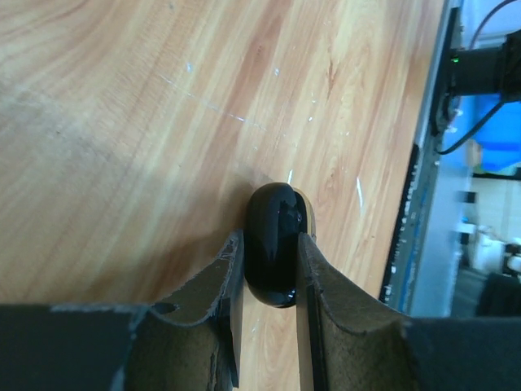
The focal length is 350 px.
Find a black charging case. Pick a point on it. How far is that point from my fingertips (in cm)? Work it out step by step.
Where the fingertips would meet: at (272, 240), depth ≈ 14.9 cm
Black charging case: at (273, 245), depth ≈ 13.7 cm
Ahead = object depth - fingertip depth = 13.7 - 14.9 = -1.2 cm
Right of the fingertips ≈ 0.1 cm
Down from the fingertips ≈ 0.1 cm
Straight-line distance = √(ahead² + right² + down²) = √((-1.2)² + 0.1² + 0.1²) = 1.2 cm
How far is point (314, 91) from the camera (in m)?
0.20
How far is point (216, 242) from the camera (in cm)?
14.8
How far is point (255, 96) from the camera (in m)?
0.16
